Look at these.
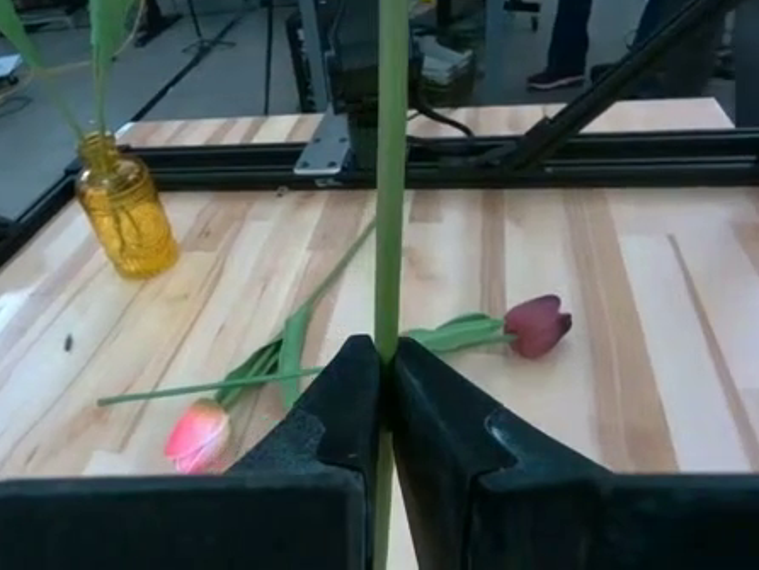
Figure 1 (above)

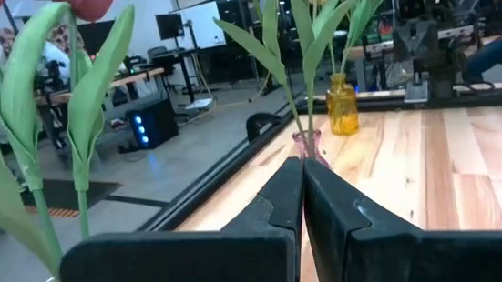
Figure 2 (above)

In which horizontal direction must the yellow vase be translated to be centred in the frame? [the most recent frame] Left.
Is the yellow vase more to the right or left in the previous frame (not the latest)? Left.
